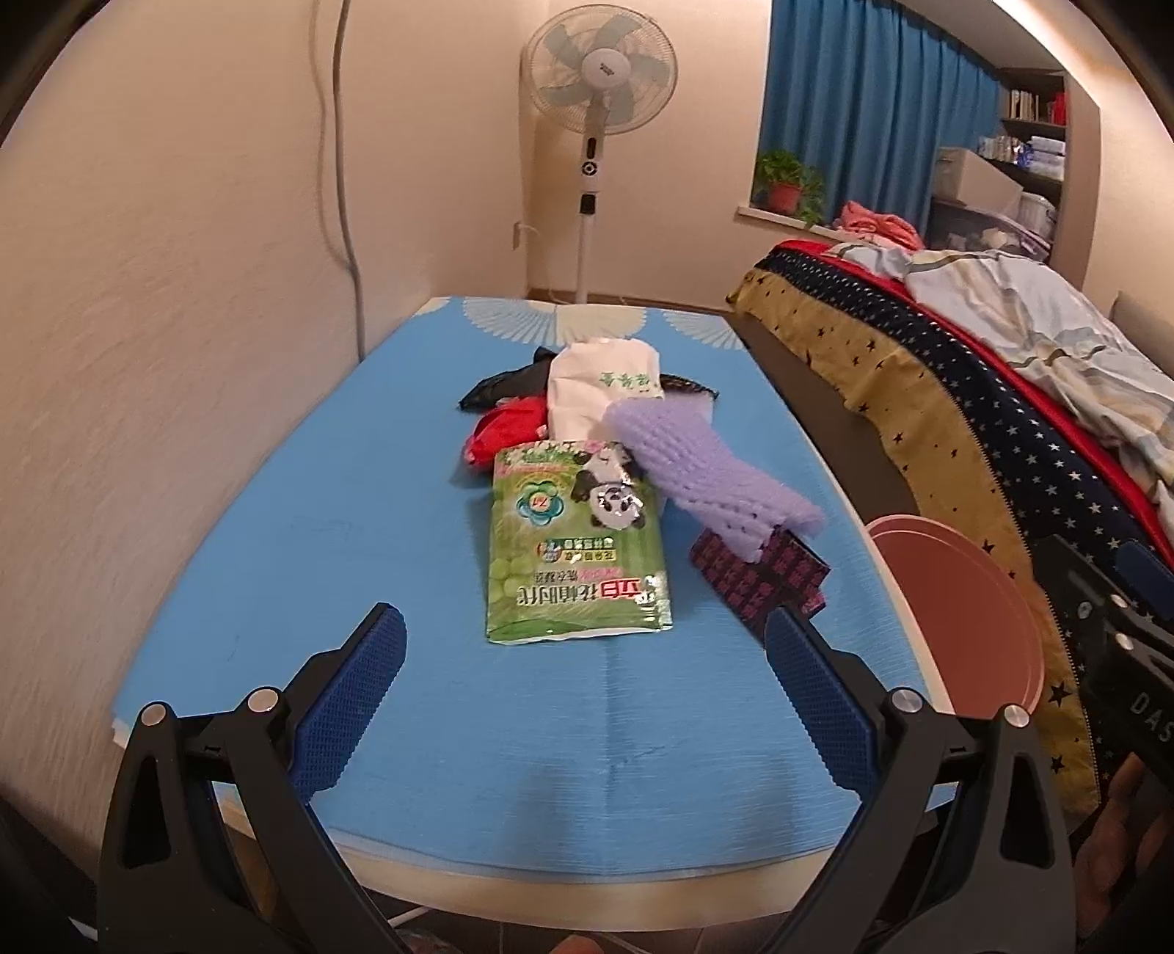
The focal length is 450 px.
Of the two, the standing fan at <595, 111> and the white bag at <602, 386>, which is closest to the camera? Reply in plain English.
Of the standing fan at <595, 111> and the white bag at <602, 386>, nearest the camera position is the white bag.
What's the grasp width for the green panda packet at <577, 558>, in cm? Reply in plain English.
To fit around the green panda packet at <577, 558>, the fingers should spread 9.8 cm.
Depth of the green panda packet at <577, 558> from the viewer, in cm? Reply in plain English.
From the viewpoint of this photo, the green panda packet at <577, 558> is 24.8 cm away.
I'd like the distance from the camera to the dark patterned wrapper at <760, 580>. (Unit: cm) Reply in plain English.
Measured from the camera, the dark patterned wrapper at <760, 580> is 23.1 cm away.
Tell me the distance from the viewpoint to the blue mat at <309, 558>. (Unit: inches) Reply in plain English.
The distance between the lens and the blue mat at <309, 558> is 9.3 in.
